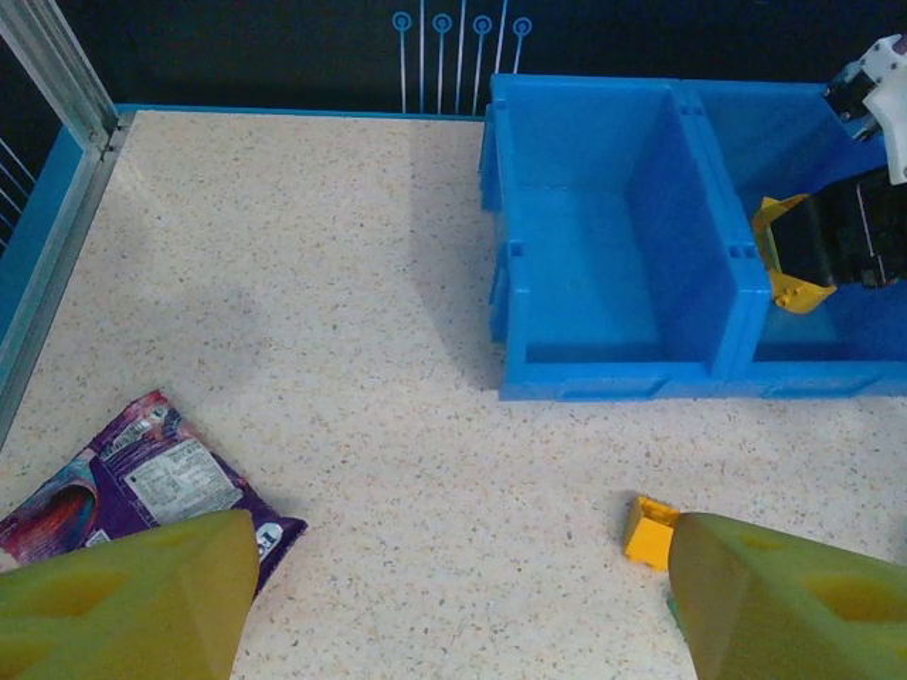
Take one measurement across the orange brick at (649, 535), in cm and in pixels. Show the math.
Physical size ≈ 4.4 cm
Edges: (643, 564), (657, 500)
Size in the image = √((657 − 643)² + (564 − 500)²) = 66 px
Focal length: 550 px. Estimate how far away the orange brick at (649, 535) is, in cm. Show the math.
Distance from the camera = focal length × physical size ÷ size in the image = 550 × 4.4 ÷ 66 = 36.7 cm
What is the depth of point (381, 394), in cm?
41.3
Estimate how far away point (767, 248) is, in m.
0.45
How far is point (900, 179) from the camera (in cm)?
30.1
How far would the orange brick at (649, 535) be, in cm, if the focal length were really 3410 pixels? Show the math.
Distance from the camera = focal length × physical size ÷ size in the image = 3410 × 4.4 ÷ 66 = 227.3 cm
